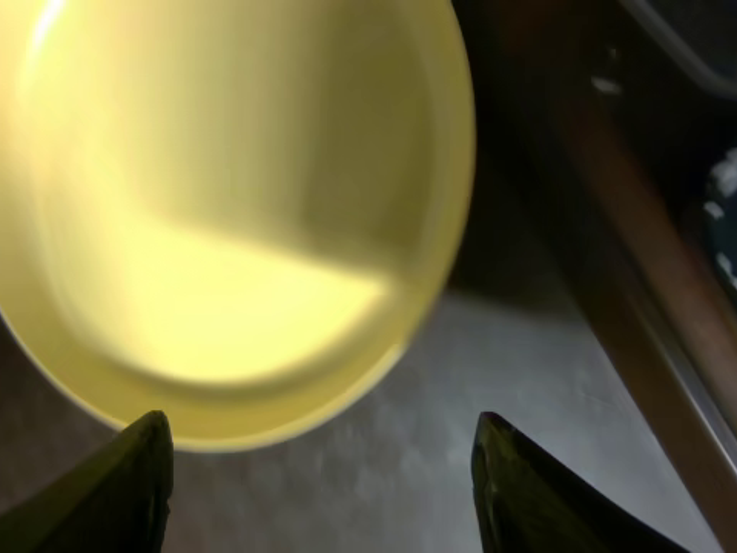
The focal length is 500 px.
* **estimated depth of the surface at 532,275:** 14 centimetres
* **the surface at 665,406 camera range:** 14 centimetres
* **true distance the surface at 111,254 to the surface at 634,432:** 18 centimetres
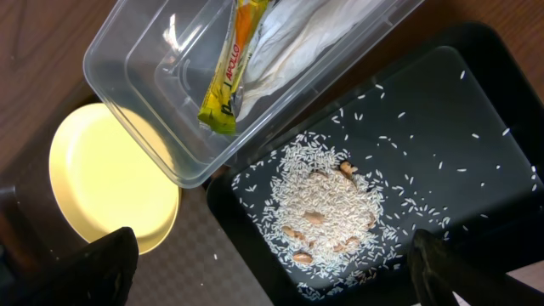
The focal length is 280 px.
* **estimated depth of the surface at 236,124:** 24 centimetres
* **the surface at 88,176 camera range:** 35 centimetres
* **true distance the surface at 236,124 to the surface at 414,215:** 19 centimetres
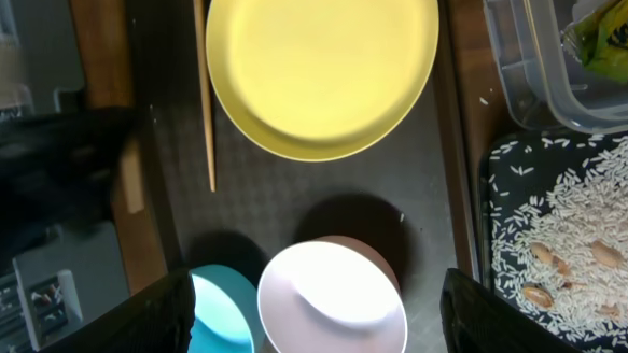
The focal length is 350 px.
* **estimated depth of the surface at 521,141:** 24 centimetres
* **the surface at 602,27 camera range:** 18 centimetres
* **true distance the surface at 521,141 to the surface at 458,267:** 10 centimetres
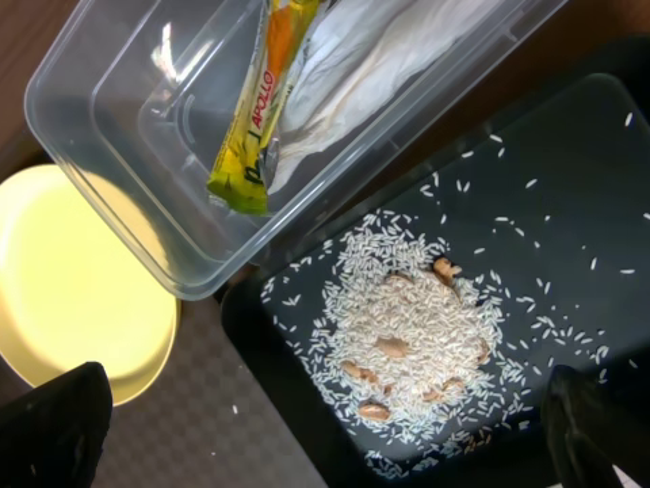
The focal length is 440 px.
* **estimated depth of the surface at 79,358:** 35 centimetres
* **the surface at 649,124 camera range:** 23 centimetres
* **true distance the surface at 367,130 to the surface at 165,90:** 14 centimetres
